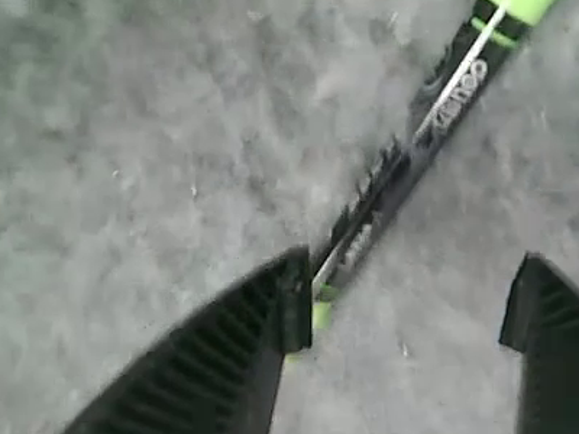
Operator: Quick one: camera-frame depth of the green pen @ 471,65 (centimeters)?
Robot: approx. 11.9 cm
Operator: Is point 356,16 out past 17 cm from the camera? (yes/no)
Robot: no
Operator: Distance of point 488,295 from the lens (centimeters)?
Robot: approx. 15.3 cm
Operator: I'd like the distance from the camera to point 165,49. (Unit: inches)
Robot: approx. 5.2 in
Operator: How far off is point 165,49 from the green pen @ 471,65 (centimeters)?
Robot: approx. 6.0 cm
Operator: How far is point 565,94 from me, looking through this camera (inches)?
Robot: approx. 4.9 in
